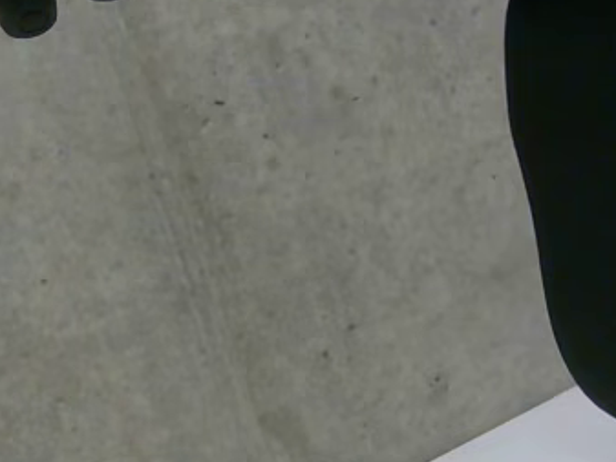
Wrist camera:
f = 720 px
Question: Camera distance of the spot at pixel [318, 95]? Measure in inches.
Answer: 29.3 inches

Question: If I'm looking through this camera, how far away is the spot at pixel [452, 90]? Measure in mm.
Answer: 807 millimetres

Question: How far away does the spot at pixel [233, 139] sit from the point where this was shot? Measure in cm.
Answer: 70.4 centimetres

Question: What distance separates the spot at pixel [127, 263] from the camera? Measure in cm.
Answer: 65.7 centimetres

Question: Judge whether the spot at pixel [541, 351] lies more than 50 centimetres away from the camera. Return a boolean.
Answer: true

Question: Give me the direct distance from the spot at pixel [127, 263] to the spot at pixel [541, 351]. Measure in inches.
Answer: 19.0 inches

